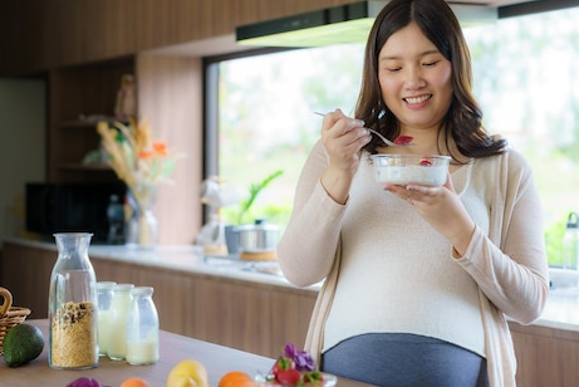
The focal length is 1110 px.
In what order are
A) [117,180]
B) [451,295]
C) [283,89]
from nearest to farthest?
[451,295], [283,89], [117,180]

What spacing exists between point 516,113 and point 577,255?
620mm

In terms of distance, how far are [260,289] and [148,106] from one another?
67.3 inches

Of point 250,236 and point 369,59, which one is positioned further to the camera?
point 250,236

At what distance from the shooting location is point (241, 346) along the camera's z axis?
4.26 meters

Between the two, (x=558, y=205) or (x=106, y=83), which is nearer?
(x=558, y=205)

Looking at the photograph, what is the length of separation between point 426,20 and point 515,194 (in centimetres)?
38

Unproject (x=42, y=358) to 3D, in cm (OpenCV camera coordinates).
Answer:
(-51, 34, 231)

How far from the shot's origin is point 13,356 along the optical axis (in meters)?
2.19

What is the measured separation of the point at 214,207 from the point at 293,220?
10.5ft

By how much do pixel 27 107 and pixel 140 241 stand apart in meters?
1.98

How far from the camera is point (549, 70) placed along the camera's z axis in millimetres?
3902

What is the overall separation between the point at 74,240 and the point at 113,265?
303cm

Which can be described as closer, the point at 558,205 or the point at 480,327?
the point at 480,327

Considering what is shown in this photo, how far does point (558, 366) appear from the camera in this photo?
2.91 metres

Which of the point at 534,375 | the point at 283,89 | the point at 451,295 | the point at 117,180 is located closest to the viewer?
the point at 451,295

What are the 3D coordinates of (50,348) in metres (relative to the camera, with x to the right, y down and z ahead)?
(-0.47, 0.31, 2.18)

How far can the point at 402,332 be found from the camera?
204 cm

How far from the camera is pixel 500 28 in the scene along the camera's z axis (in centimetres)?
406

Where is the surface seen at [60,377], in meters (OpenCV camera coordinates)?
(-0.43, 0.34, 2.08)

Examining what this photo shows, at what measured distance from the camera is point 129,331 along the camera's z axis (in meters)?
2.21

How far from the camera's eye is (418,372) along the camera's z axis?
79.9 inches

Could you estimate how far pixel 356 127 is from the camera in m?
2.10
